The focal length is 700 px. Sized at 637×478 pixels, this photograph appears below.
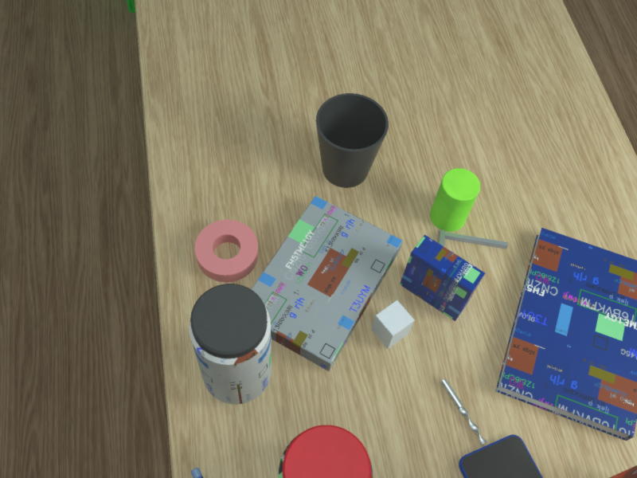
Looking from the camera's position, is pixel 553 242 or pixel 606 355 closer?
pixel 606 355

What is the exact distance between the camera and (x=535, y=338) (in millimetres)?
765

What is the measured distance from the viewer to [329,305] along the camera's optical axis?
763mm

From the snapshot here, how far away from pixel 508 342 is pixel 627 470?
0.18 metres

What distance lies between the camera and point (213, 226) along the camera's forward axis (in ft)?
2.66

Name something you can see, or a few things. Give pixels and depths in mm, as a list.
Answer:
- box (324, 280): 778 mm
- book (576, 335): 770 mm
- block (392, 324): 740 mm
- cylinder (455, 199): 785 mm

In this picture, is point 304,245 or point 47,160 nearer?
point 304,245

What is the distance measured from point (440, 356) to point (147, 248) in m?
1.00

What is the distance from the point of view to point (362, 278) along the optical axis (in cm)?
78.1

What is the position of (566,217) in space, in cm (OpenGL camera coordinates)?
(30.5, 2.6, -86.5)

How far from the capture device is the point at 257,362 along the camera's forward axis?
64.3 cm

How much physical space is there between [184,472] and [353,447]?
18.6 centimetres

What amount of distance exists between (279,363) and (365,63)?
1.460 ft

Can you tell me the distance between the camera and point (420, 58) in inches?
38.54

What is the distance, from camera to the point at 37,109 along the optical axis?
1787 mm

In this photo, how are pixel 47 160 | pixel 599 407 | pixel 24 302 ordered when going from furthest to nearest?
pixel 47 160, pixel 24 302, pixel 599 407

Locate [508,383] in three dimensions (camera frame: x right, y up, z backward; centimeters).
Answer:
(20.0, -15.2, -74.0)

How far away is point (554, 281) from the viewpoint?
2.626 ft
